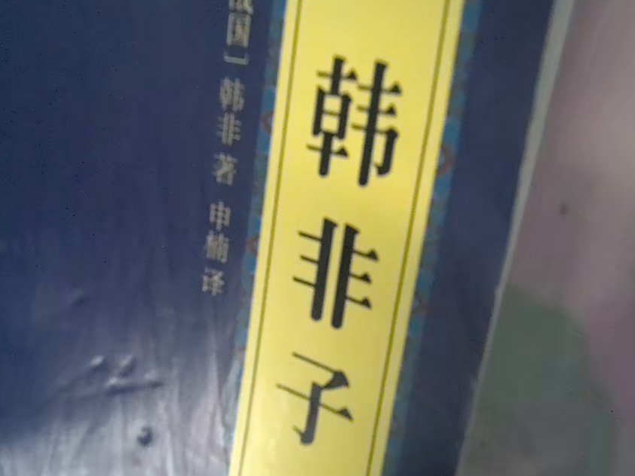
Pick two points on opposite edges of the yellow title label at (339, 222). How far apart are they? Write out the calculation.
Physical size ≈ 2.7 cm
Opposite edges: (262, 211), (424, 235)
Apparent size = √((424 − 262)² + (235 − 211)²) = 164 px
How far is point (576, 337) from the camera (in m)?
0.09
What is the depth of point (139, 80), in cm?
8.9
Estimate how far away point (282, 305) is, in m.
0.09
